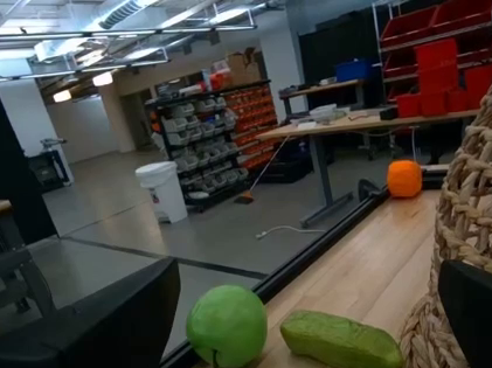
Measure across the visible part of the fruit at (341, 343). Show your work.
Physical size ≈ 4.4 cm
Opposite edges: (334, 366), (349, 320)
Size in the image = √((349 − 334)² + (366 − 320)²) = 48 px
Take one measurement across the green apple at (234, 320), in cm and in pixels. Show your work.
Physical size ≈ 7.8 cm
Opposite edges: (200, 355), (258, 297)
Size in the image = √((258 − 200)² + (355 − 297)²) = 82 px
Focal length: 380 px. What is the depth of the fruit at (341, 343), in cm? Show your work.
Distance from the camera = focal length × physical size ÷ size in the image = 380 × 4.4 ÷ 48 = 34.8 cm
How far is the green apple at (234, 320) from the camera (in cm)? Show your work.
Distance from the camera = focal length × physical size ÷ size in the image = 380 × 7.8 ÷ 82 = 36.1 cm
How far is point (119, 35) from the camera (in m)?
5.16
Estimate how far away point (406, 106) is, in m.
2.32
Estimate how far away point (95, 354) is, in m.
0.07
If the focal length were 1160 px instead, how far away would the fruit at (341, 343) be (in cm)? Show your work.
Distance from the camera = focal length × physical size ÷ size in the image = 1160 × 4.4 ÷ 48 = 106.3 cm
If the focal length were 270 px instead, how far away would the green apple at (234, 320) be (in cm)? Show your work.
Distance from the camera = focal length × physical size ÷ size in the image = 270 × 7.8 ÷ 82 = 25.7 cm
